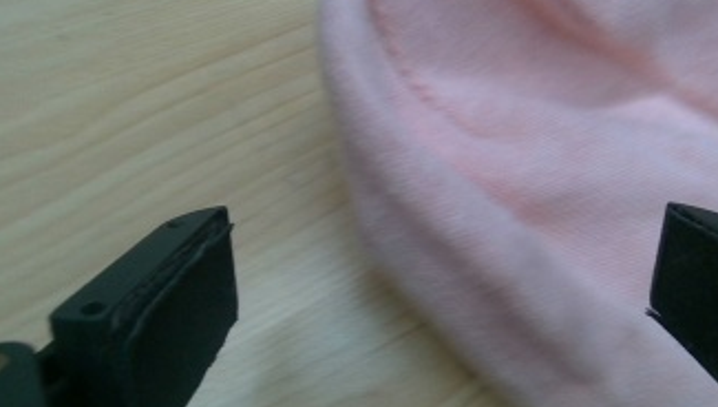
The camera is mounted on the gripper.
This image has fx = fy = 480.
Determine whether point (138, 262) is positioned farther from the camera than point (151, 129). (Y/N)
N.
the depth at point (277, 94) (millimeters)? Tell me briefly.
Along the camera's viewing axis, point (277, 94) is 179mm out.
Point (701, 16) — depth (millimeters)? Tell me briefly.
Looking through the camera, point (701, 16) is about 176mm away.
How far is point (135, 122) from where the picture was taken (millimeters)? Tell me briefly.
The picture puts point (135, 122) at a depth of 170mm.
